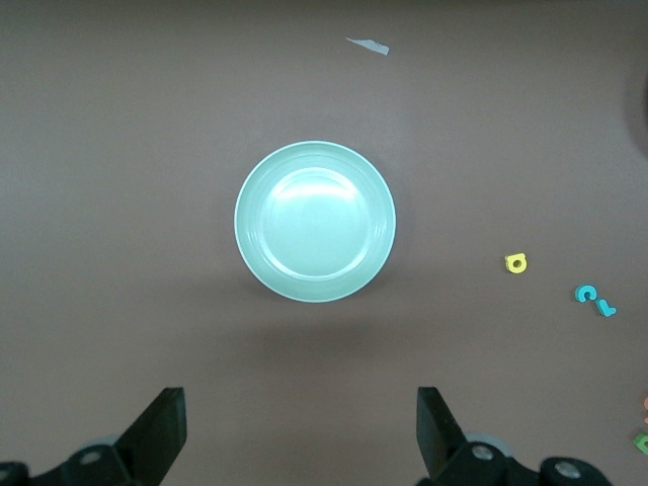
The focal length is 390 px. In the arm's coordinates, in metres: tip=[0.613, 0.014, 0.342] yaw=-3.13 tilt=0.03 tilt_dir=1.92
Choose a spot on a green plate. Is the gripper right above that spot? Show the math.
Green plate: pixel (316, 215)
Spot straight below the gripper: (316, 264)
Gap right in the image: about 0.002 m
Gap up in the image: about 0.063 m
Image right, in the arm's axes = (cos(yaw), sin(yaw)) = (cos(-3.13), sin(-3.13)) = (-1.000, -0.012)
Image up, in the arm's axes = (-sin(yaw), cos(yaw)) = (0.012, -1.000)
Move = gap right * image right + gap up * image up = 0.002 * (-1.000, -0.012) + 0.063 * (0.012, -1.000) = (-0.001, -0.063) m
Goal = tip + move = (0.613, 0.014) + (-0.001, -0.063) = (0.612, -0.049) m
Distance to move = sqrt((-0.001)^2 + (-0.063)^2) = 0.063 m
Lined up (within 0.02 m)? 0.063 >= 0.02, so no
